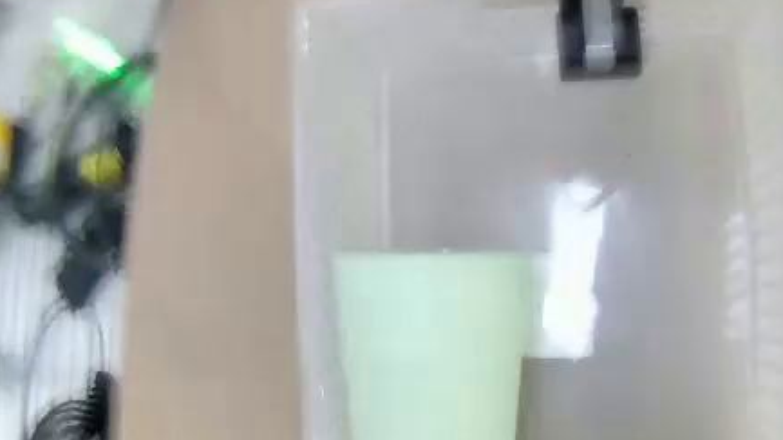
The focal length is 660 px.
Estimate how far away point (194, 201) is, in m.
0.400
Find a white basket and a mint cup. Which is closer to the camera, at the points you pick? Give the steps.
White basket: pixel (697, 151), depth ~ 33.5 cm
Mint cup: pixel (433, 325), depth ~ 24.4 cm
Depths: 24.4 < 33.5
Answer: mint cup
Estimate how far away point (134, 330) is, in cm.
39.9
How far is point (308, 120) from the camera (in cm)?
27.6
